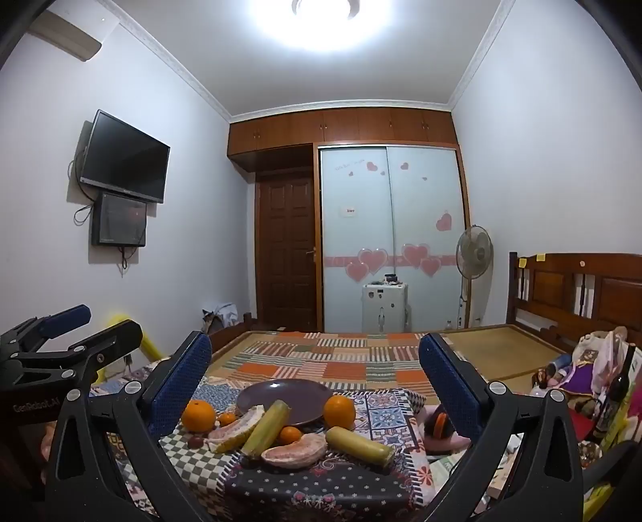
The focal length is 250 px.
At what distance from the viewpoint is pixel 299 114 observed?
234.1 cm

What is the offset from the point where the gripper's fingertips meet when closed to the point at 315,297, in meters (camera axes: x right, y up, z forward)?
(0.020, -0.335, 2.828)

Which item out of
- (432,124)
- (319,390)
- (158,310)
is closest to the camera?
(319,390)

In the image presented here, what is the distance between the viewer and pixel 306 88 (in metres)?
2.01

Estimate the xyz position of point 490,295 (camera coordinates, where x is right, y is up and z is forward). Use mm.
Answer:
(1498, -243, 1708)

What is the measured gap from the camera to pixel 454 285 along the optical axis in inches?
83.37

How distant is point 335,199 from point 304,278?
41.81 inches

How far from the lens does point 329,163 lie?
7.691ft

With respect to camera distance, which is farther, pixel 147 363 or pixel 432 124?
pixel 432 124

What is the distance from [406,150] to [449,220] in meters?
0.82

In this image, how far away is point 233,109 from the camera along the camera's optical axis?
2268mm

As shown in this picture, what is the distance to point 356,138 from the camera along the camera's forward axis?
2.25 metres

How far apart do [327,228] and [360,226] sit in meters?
0.31

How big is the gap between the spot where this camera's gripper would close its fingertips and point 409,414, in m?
0.39

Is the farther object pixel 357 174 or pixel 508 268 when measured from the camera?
pixel 357 174

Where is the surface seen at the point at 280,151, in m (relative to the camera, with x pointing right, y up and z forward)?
(-0.355, 1.251, 2.478)

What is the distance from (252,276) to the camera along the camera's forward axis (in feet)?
10.26

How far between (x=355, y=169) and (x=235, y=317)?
1817 millimetres

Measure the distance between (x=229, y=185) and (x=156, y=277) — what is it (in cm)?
151.5

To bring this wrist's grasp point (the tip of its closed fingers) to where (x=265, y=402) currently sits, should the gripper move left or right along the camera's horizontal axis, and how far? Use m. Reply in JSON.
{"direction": "left", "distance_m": 0.098}

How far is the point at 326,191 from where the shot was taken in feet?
7.75

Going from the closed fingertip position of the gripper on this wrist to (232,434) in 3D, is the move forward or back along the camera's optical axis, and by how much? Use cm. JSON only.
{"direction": "forward", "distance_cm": 17.2}

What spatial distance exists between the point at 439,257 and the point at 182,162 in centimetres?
245.8

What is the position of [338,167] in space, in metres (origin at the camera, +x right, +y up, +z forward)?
(0.246, 0.989, 2.331)

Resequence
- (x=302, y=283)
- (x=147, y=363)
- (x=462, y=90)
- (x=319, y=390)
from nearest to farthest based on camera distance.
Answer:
(x=319, y=390) → (x=147, y=363) → (x=462, y=90) → (x=302, y=283)

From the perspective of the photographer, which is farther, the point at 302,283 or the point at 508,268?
the point at 302,283

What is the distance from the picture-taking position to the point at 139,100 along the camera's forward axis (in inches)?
42.89
